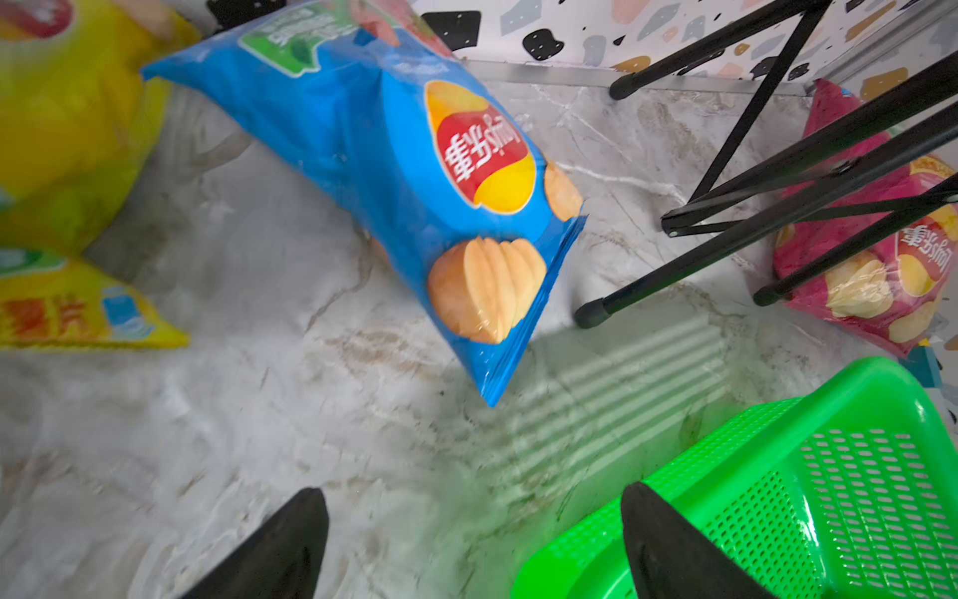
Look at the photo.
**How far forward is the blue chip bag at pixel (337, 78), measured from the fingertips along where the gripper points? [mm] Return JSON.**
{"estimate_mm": 113}

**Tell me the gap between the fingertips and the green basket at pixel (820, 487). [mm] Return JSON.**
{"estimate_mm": 388}

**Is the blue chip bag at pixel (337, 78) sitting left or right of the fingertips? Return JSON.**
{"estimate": "left"}

